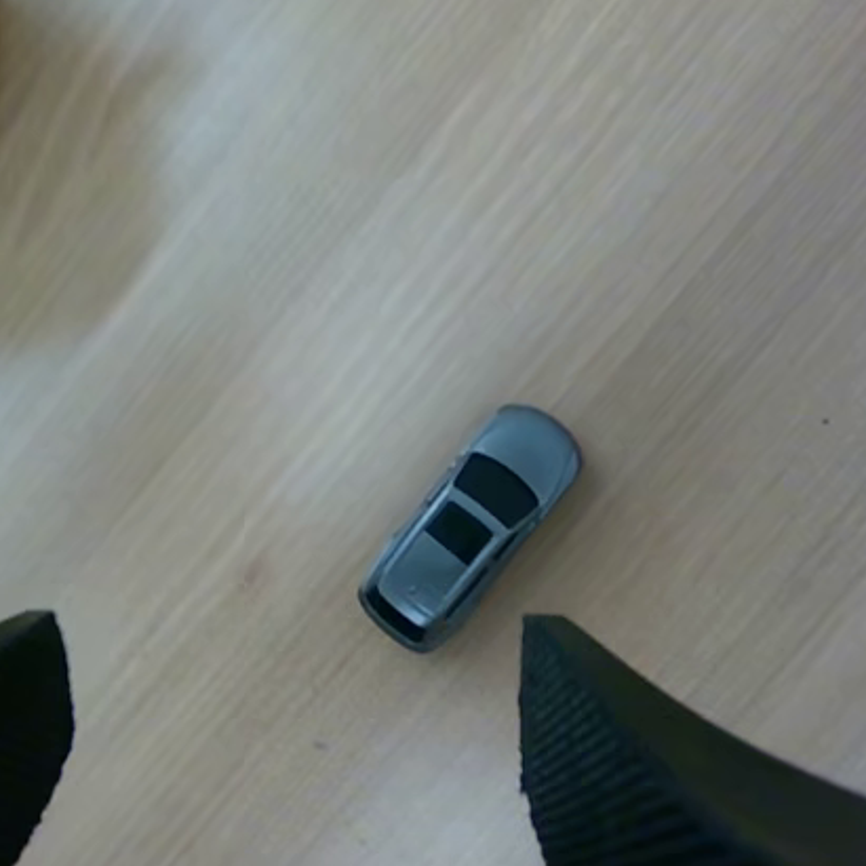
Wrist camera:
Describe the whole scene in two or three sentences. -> A small grey toy car with dark windows sits on a light wooden surface, seen from above. Two dark gripper fingers reach in from the bottom of the view, one at the left and one at the right. The rest of the surface is mostly bare, with a blurry brownish patch in the upper left corner.
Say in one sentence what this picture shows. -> The picture shows a small grey toy car on a light wood-grain surface, with the dark fingers of a gripper at the bottom.
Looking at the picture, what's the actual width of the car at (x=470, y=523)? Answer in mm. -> About 25 mm
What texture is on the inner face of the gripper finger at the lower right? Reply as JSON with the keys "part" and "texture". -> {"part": "lower right gripper finger", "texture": "ridged"}
